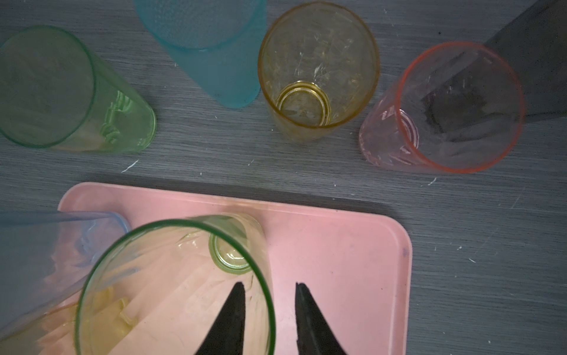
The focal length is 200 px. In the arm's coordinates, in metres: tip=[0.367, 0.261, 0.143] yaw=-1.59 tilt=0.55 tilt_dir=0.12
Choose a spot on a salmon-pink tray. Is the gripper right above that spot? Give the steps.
Salmon-pink tray: pixel (337, 245)
Where the gripper would land: (270, 292)
Gap right in the image ~ 0.064 m
Gap up in the image ~ -0.010 m (measured in the arm's xy plane; from this camera angle, the point appears above the landing spot)
Image right, in the arm's axes = (cos(yaw), sin(yaw)) = (cos(-1.59), sin(-1.59)) = (-0.019, -1.000)
Image up, in the arm's axes = (-sin(yaw), cos(yaw)) = (1.000, -0.019)
Move = gap right * image right + gap up * image up = 0.064 * (-0.019, -1.000) + (-0.010) * (1.000, -0.019) = (-0.011, -0.064) m
Goal = tip + move = (0.367, 0.261) + (-0.011, -0.064) = (0.356, 0.197) m
Distance to move = sqrt((-0.011)**2 + (-0.064)**2) = 0.065 m
Lined up (within 0.02 m)? 0.065 >= 0.02, so no
